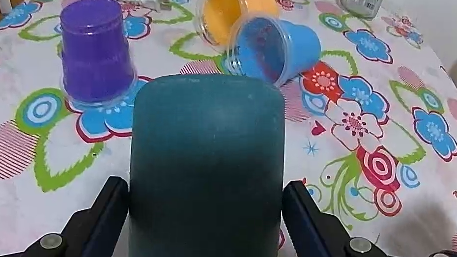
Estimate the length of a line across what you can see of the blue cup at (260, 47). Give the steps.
Physical size ≈ 9.4 cm
Opposite edges: (230, 39), (315, 62)
Apparent size = √((315 − 230)² + (62 − 39)²) = 88 px
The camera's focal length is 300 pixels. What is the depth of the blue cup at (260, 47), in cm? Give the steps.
Depth = focal length × physical size / apparent size = 300 × 9.4 / 88 = 32.0 cm
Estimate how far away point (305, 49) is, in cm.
28.5
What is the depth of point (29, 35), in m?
0.334
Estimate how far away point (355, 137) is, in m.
0.274
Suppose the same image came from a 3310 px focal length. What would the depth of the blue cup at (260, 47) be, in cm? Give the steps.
Depth = focal length × physical size / apparent size = 3310 × 9.4 / 88 = 353.6 cm
